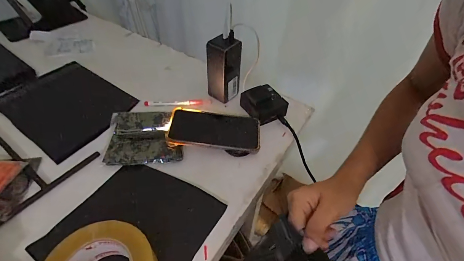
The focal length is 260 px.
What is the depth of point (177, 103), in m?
0.554
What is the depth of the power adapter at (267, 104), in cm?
54.1
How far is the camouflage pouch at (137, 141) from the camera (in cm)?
49.1
